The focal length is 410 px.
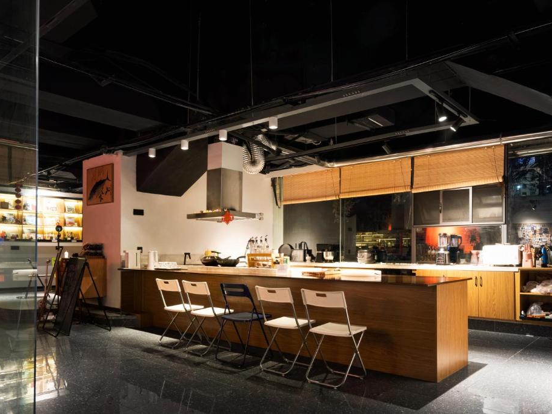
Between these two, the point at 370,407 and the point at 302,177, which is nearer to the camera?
the point at 370,407

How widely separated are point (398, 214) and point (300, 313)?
3.81 m

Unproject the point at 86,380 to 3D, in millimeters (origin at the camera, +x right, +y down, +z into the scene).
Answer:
(-1686, 1551, 3641)

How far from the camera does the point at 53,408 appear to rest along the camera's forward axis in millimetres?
3019

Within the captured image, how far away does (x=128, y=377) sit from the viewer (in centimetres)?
374

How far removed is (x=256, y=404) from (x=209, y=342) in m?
2.14

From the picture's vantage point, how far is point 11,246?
1.57m

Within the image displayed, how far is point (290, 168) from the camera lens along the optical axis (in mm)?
8943

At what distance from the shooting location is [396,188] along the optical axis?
7.36m

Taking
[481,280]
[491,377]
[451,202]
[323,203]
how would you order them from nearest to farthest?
[491,377], [481,280], [451,202], [323,203]

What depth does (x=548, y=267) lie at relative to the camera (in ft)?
17.7

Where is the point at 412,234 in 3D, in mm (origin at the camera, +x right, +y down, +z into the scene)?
(2468, 493, 7347)

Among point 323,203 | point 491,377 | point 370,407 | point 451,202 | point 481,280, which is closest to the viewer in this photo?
point 370,407

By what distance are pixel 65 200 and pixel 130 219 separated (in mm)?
5330

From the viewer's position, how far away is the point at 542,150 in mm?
5829

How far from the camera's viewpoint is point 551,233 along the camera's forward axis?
581cm

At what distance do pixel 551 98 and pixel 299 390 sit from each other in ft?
12.0

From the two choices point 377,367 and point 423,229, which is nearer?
point 377,367

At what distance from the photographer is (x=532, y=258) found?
563 cm

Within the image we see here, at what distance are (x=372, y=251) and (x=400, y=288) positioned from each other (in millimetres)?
4163

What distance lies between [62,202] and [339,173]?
25.0 ft

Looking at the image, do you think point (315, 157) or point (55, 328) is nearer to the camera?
point (55, 328)

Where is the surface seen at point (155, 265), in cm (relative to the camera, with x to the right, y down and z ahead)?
(-190, 92, 642)
